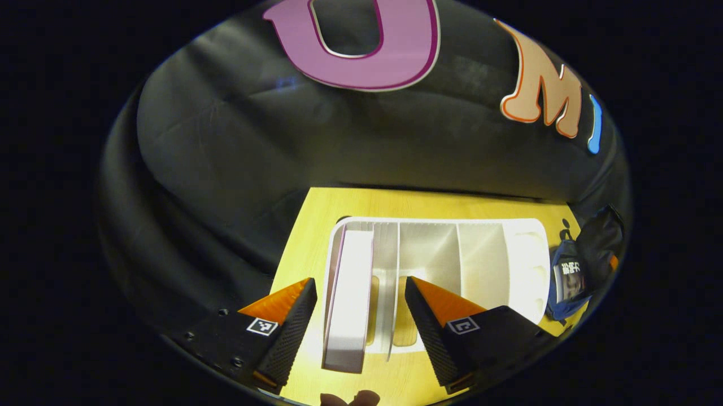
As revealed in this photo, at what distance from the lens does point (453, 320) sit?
6.5 cm

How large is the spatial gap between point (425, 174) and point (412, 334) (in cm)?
40.7

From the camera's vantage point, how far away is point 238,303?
43.9 centimetres

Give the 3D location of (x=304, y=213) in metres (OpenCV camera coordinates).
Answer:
(-0.154, 0.020, 0.470)

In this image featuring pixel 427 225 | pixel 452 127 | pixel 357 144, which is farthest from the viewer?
pixel 357 144

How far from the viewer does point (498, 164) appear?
0.335 m

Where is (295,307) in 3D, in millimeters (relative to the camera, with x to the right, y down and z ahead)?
(-41, 70, 89)

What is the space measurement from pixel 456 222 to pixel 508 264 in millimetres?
115

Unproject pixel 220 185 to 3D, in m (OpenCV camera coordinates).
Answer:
(-0.345, -0.060, 0.340)

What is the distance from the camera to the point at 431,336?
71 millimetres

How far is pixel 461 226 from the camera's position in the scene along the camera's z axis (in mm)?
229

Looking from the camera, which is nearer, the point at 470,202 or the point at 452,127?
the point at 452,127

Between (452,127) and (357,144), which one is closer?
(452,127)

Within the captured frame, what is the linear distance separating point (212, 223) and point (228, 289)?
0.272 m

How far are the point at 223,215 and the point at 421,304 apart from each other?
509 mm

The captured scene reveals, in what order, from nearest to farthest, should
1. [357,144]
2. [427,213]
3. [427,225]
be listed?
[427,225], [357,144], [427,213]

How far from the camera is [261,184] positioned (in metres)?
0.429

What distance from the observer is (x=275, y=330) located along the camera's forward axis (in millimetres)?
60

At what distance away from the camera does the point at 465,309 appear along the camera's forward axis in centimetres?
8.0

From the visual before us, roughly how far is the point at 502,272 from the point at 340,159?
0.424 m

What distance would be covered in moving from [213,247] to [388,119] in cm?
60.1

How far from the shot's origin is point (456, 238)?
0.231m

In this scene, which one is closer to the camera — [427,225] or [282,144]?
[427,225]
